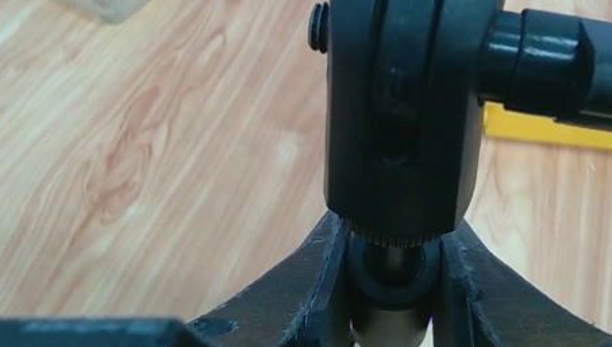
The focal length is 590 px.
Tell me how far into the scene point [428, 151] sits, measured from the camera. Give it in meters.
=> roughly 0.075 meters
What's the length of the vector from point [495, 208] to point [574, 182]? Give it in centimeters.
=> roughly 4.9 centimeters
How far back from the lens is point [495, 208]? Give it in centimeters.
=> roughly 29.3 centimeters
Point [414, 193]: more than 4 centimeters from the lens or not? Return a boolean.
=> true
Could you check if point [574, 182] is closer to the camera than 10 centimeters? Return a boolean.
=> false
